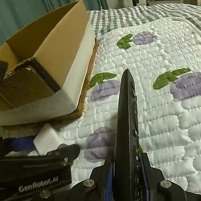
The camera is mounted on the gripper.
Where along the depth axis is the remote at pixel (127, 162), counting from the camera? Use metres. Tell me briefly. It's roughly 0.081 metres from the lens.
Tell me if the point at (76, 167) is beyond 0.07 metres from the camera. Reply YES or NO. YES.
Is the point at (131, 187) further back in the scene than the open cardboard box at pixel (50, 38)? Reply YES or NO. NO.
Nearer to camera: the point at (86, 73), or the point at (166, 106)? Tell me briefly. The point at (166, 106) is in front.
Can you measure the remote at pixel (127, 162) to the point at (76, 167)? Use metres. Tell me briefly. About 0.086 metres apart.
